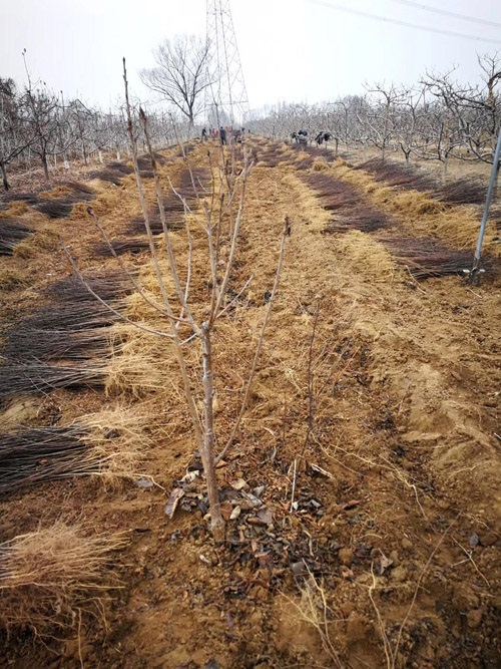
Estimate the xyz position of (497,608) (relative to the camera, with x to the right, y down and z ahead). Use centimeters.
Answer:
(104, 115, 140)

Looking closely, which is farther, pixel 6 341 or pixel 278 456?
pixel 6 341

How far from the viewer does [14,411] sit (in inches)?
103

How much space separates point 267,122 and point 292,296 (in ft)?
226

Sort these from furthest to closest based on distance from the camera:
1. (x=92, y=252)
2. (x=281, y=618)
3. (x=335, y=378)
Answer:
1. (x=92, y=252)
2. (x=335, y=378)
3. (x=281, y=618)

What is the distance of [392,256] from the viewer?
511cm

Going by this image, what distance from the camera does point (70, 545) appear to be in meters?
1.54

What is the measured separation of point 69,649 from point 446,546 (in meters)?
1.71

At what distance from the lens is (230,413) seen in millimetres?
2477

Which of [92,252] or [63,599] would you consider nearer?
[63,599]

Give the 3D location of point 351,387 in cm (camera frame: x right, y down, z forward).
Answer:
(82, 43, 271)

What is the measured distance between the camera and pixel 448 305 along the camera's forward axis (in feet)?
12.6

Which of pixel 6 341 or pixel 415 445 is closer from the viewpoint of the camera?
pixel 415 445

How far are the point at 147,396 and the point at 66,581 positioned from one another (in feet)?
4.67

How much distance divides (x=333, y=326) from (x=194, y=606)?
2640 millimetres

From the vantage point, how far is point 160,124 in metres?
38.2

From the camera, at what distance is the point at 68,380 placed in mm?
2881

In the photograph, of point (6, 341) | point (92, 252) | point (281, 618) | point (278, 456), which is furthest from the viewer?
point (92, 252)

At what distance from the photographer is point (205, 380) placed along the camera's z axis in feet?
4.61

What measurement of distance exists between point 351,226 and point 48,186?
11.3m

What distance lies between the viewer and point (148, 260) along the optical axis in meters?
5.75

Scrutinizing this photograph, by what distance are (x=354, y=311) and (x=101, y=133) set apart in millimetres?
31235

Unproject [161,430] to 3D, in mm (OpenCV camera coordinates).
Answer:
(-630, 683, 2371)
